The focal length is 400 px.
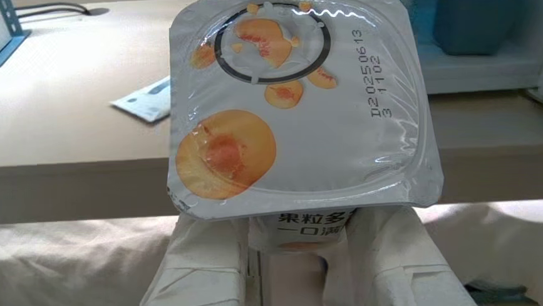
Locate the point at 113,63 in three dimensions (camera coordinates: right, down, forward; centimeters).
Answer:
(-27.7, -15.5, 71.2)

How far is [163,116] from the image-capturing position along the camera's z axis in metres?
0.56

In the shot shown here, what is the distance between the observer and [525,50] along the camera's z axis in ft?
1.85

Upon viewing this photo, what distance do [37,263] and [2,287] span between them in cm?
9.2

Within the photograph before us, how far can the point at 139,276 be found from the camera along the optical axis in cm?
75.5

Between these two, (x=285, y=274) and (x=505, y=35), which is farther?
(x=285, y=274)

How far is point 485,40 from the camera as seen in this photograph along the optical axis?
0.55 m

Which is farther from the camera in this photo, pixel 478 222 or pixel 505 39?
pixel 478 222

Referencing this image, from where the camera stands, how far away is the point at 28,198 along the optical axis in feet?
1.65

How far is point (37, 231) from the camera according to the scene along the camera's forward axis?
796mm

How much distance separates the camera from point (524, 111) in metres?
0.55

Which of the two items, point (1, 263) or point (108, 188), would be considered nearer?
point (108, 188)

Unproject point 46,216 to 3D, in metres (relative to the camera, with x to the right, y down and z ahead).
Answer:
(-0.297, 0.084, 0.522)

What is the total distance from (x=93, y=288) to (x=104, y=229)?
11.5cm

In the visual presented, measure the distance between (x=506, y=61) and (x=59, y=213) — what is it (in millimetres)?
621

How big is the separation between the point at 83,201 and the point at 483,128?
514mm

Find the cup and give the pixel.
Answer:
(295, 99)

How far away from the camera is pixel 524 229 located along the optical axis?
0.73 m
